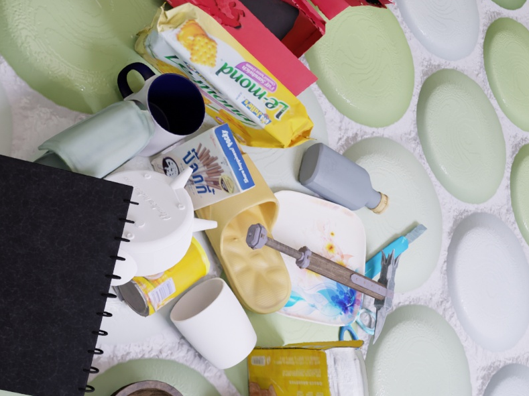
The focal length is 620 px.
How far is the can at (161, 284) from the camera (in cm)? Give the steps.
Edges: (127, 304), (206, 253)
Real size: about 11.5 cm
Size in the image = sqrt((206 - 127)^2 + (304 - 253)^2) = 94 px
Distance = focal length * real size / size in the image = 620 * 11.5 / 94 = 75.9 cm
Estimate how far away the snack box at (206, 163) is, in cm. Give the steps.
Edges: (154, 169), (232, 133)
Real size: about 10.6 cm
Size in the image = sqrt((232 - 154)^2 + (169 - 133)^2) = 86 px
Distance = focal length * real size / size in the image = 620 * 10.6 / 86 = 76.4 cm
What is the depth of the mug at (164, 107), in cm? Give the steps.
Edges: (136, 62), (162, 150)
Real size: about 11.5 cm
Size in the image = sqrt((162 - 136)^2 + (150 - 62)^2) = 92 px
Distance = focal length * real size / size in the image = 620 * 11.5 / 92 = 77.5 cm
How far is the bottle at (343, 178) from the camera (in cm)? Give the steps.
Edges: (302, 157), (385, 208)
Real size: about 15.4 cm
Size in the image = sqrt((385 - 302)^2 + (208 - 157)^2) = 97 px
Distance = focal length * real size / size in the image = 620 * 15.4 / 97 = 98.4 cm
